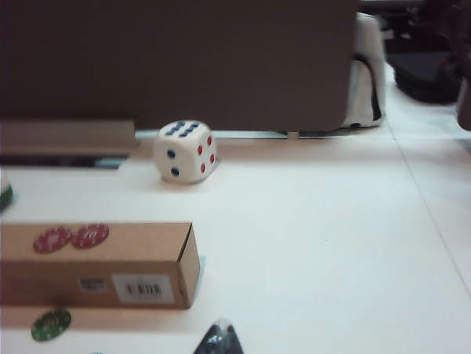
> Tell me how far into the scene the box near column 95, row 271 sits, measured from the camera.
366 mm
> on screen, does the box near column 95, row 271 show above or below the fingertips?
above
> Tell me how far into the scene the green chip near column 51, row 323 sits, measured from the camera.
378 mm
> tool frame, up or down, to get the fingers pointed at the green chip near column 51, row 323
down
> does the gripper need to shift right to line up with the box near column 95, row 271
nope
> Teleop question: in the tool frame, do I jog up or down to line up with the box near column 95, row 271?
down
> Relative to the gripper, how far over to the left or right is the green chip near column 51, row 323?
210 mm to the left
